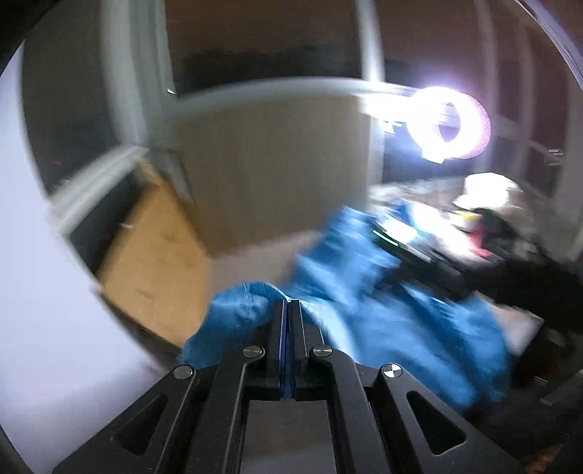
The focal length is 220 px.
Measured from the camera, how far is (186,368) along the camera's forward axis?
6.1cm

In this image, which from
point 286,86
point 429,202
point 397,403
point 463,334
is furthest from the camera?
point 429,202

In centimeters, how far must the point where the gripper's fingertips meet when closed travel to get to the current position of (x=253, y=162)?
54.7

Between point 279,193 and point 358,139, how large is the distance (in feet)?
0.949

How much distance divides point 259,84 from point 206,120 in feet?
0.577

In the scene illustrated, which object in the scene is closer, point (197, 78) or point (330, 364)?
point (330, 364)

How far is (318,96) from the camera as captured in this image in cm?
51.3

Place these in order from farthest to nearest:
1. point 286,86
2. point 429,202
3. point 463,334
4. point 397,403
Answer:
point 429,202, point 286,86, point 463,334, point 397,403

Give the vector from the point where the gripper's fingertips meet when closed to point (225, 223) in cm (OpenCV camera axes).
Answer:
(-20.1, -10.7, 55.8)

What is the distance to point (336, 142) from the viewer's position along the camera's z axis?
58.4 cm

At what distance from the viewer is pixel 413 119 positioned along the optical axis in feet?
1.874

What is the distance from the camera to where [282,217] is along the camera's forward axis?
69.4cm

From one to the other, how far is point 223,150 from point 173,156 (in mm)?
147

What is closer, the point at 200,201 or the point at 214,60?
the point at 214,60

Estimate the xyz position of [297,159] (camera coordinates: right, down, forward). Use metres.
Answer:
(0.023, -0.245, 0.602)

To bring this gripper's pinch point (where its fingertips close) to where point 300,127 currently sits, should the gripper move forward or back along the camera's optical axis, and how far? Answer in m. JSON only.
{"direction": "forward", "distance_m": 0.421}

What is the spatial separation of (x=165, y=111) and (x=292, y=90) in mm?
358

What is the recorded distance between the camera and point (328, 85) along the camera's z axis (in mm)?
507

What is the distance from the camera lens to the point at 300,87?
507mm

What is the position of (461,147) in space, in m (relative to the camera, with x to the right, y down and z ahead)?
(0.605, -0.347, 0.557)

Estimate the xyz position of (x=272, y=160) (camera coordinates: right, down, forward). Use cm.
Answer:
(-4.9, -24.2, 59.7)

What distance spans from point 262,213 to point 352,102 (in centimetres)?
43.2

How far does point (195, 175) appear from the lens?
59.1 centimetres

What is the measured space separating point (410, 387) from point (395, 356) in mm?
436

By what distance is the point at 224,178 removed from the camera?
611 millimetres

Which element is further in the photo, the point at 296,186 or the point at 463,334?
the point at 296,186

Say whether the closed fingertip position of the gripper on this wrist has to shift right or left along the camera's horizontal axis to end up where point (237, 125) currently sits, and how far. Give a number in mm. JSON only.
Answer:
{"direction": "left", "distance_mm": 142}
